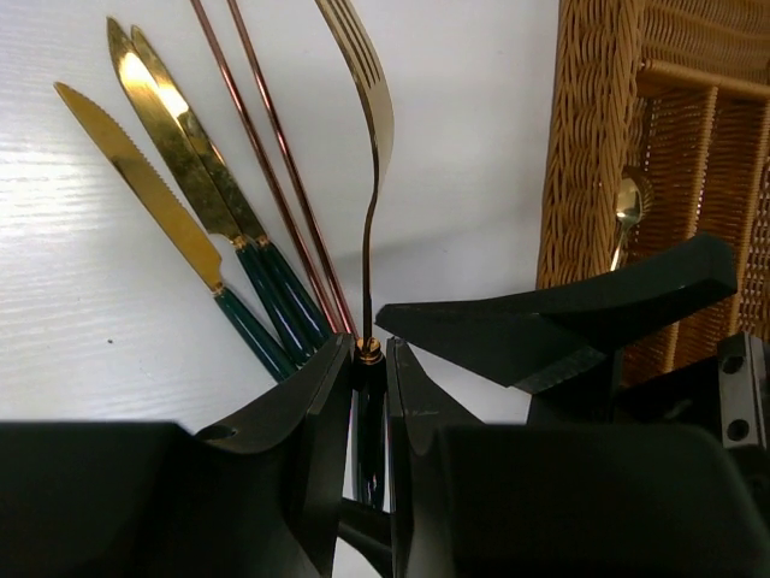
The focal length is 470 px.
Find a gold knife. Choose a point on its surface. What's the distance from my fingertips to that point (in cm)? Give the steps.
Where the fingertips would meet: at (365, 346), depth ≈ 14.9 cm
Gold knife: at (102, 129), depth ≈ 21.4 cm
Ahead = object depth - fingertip depth = 21.4 - 14.9 = 6.5 cm
Right of the fingertips ≈ -12.3 cm
Down from the fingertips ≈ -9.2 cm
Straight-line distance = √(ahead² + right² + down²) = √(6.5² + (-12.3)² + (-9.2)²) = 16.7 cm
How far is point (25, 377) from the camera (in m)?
0.223
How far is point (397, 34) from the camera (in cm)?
27.4
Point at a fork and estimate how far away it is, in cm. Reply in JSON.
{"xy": [369, 376], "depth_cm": 14.2}
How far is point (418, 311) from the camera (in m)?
0.186
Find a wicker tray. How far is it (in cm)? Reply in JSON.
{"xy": [662, 93], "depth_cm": 35.4}
